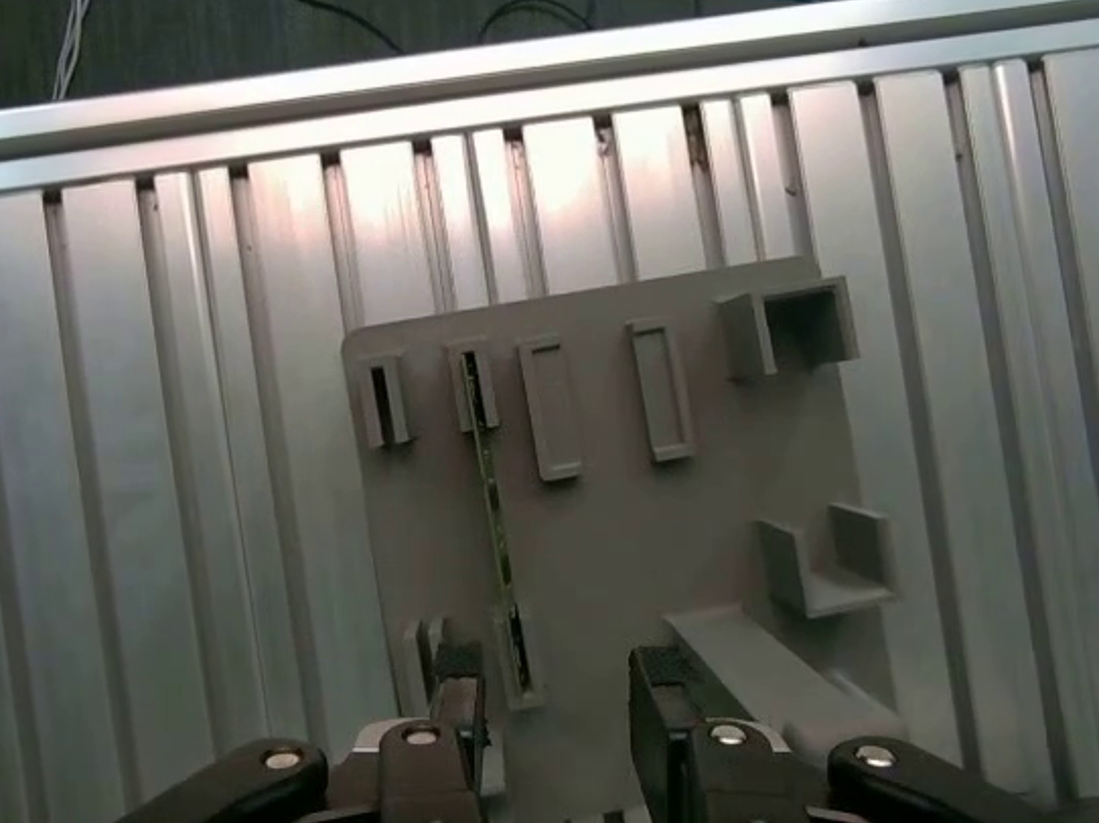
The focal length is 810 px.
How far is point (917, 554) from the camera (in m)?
0.348
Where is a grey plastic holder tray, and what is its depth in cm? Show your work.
Position in the image: (666, 418)
Opposite edges: (380, 589), (857, 506)
Apparent size = √((857 - 380)² + (589 - 506)²) = 484 px
Real size ≈ 20.0 cm
Distance from the camera = focal length × real size / apparent size = 810 × 20.0 / 484 = 33.5 cm
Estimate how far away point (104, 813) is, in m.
0.331
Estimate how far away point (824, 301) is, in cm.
31.5
